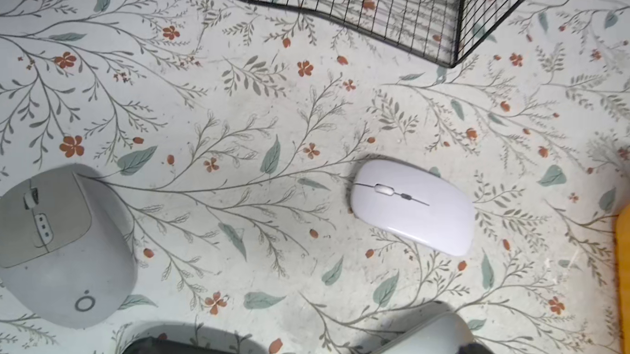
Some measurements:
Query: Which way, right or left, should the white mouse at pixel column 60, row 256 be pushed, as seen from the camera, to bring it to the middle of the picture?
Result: Right
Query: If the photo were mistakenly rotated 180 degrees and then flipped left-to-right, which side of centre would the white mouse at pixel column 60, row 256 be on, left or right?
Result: Left
